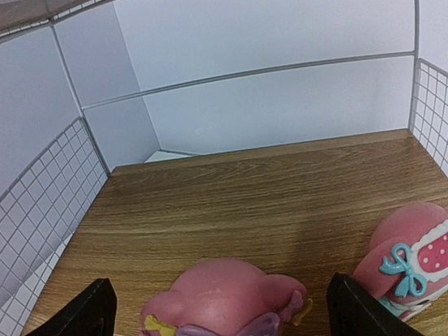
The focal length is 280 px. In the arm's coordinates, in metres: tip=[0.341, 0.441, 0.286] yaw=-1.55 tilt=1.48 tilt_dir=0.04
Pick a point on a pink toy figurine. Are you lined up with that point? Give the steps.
Pink toy figurine: pixel (419, 250)
Going straight down, the gripper lands at: (220, 296)
Error right in the picture ≈ 0.067 m
Error up in the picture ≈ -0.010 m (measured parallel to the ground, though from here the point appears above the landing spot)
Picture right, in the arm's axes = (cos(yaw), sin(yaw)) = (cos(-1.55), sin(-1.55)) = (0.021, -1.000)
Picture up, in the arm's axes = (-sin(yaw), cos(yaw)) = (1.000, 0.021)
Move = error right × picture right + error up × picture up = 0.067 × (0.021, -1.000) + (-0.010) × (1.000, 0.021) = (-0.009, -0.067) m
New position = tip + move = (0.341, 0.441) + (-0.009, -0.067) = (0.332, 0.374) m
Length of the move = √((-0.009)² + (-0.067)²) = 0.068 m
Lined up (within 0.02 m)? 0.068 ≥ 0.02, so no
